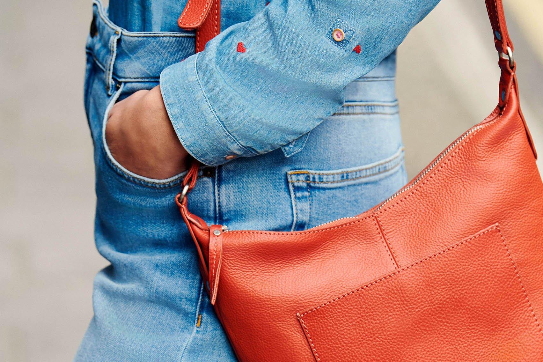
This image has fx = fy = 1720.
distance camera the jeans belt loop at (112, 62)
I need it in feet. No need to be exact. Answer in JSON.
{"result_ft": 5}
